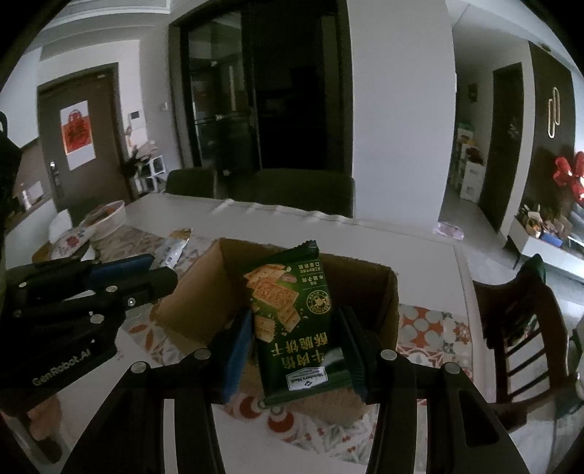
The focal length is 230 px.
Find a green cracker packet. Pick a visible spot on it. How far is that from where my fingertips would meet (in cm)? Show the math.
Where the fingertips would meet: at (297, 313), depth ≈ 12.9 cm
Green cracker packet: at (301, 361), depth ≈ 9.8 cm
Ahead = object depth - fingertip depth = 9.8 - 12.9 = -3.1 cm
Right of the fingertips ≈ 0.1 cm
Down from the fingertips ≈ 1.6 cm
Total distance = sqrt(ahead^2 + right^2 + down^2) = sqrt((-3.1)^2 + 0.1^2 + 1.6^2) = 3.5 cm
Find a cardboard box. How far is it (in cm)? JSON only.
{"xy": [210, 293], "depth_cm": 28.7}
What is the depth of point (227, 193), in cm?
192.9
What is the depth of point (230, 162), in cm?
174.7
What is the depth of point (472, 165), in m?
2.27
